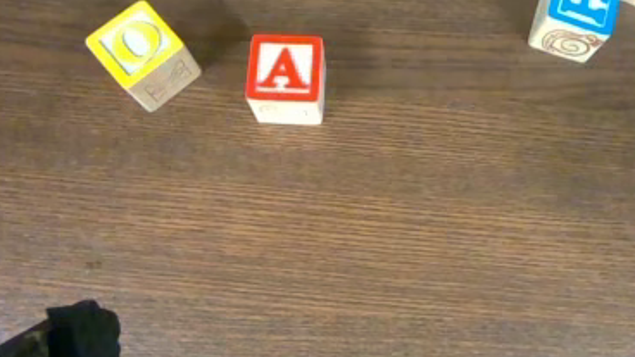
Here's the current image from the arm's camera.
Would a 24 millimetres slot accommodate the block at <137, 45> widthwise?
No
